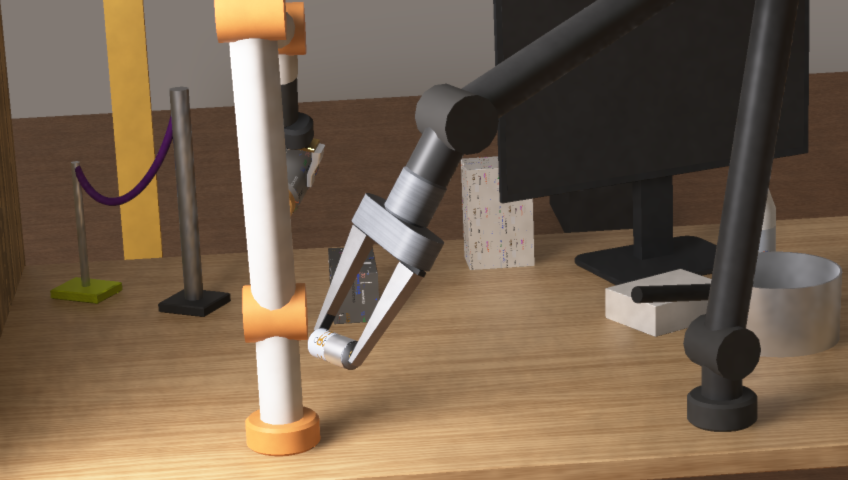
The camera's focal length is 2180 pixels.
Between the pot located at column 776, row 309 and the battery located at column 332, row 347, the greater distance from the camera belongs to the pot.
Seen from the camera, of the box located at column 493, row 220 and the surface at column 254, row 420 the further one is the box located at column 493, row 220.
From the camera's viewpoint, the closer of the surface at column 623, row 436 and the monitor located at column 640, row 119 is the surface at column 623, row 436.
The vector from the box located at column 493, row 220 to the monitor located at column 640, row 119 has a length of 0.3 metres.
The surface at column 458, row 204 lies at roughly 6.1 metres from the camera.
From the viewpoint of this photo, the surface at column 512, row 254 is 3.3 metres away.
